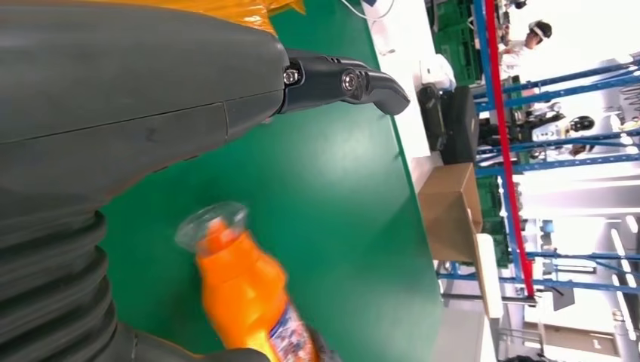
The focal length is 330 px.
What depth does the camera see pixel <113, 265> at? [centimetres]
Pixel <113, 265> sits about 25.3 centimeters away.
Depth estimate for pixel <173, 231>, please. [centimetres]
29.7 centimeters.
Tell me the distance between pixel <113, 265> and pixel <173, 231>. [centimetres]
Roughly 5.5 centimeters.
